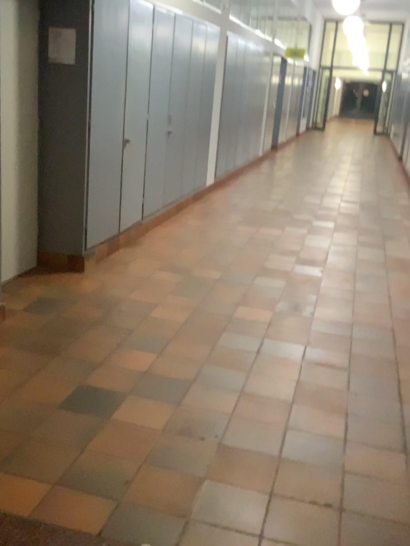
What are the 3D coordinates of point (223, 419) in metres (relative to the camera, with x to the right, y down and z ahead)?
(0.08, 0.66, 2.93)

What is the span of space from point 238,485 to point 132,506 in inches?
16.5

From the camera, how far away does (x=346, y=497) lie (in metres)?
2.45

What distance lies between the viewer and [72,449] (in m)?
2.58

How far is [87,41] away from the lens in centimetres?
444

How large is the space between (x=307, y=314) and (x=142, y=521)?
2389mm

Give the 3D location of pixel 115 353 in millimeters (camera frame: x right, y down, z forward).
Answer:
(-495, 443, 3501)

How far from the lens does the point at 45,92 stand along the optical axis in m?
4.61

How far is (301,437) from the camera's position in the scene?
2.84 meters

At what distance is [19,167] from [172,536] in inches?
122

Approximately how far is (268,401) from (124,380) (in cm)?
72

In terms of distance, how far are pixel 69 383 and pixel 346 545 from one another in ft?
4.95

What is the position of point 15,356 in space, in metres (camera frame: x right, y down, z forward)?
(-1.00, 0.44, 3.34)

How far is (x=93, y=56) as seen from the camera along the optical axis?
451cm

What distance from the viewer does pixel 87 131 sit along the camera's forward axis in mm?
4631

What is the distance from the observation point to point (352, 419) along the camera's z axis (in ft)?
9.97

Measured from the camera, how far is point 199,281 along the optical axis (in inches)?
190
